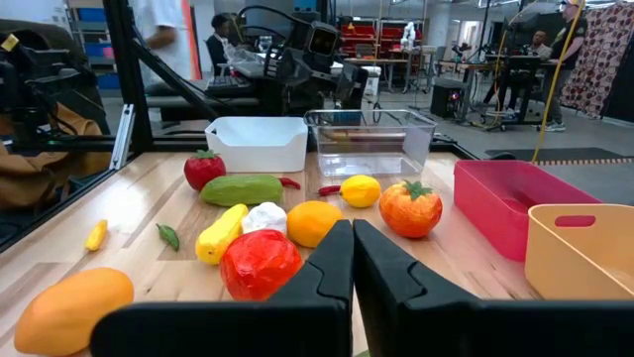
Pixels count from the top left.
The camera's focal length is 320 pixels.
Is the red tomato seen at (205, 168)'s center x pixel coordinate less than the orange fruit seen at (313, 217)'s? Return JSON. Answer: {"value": "yes"}
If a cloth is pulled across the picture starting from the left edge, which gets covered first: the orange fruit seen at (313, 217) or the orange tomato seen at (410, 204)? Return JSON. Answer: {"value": "the orange fruit"}
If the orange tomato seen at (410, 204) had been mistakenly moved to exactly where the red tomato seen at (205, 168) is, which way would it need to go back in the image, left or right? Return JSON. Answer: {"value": "right"}
